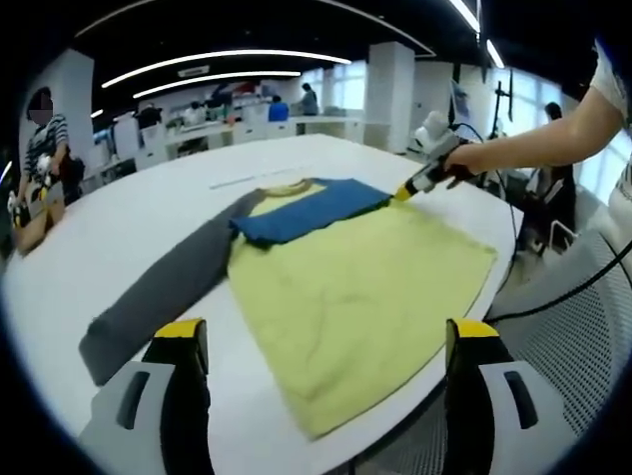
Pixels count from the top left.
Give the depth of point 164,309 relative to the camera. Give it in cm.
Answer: roughly 19.7 centimetres
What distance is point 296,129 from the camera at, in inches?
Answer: roughly 95.2 inches
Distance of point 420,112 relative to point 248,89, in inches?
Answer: roughly 169.6 inches
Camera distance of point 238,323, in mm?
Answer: roughly 195 millimetres
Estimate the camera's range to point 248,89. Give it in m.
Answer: roughly 4.365 metres
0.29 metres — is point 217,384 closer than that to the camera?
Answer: yep
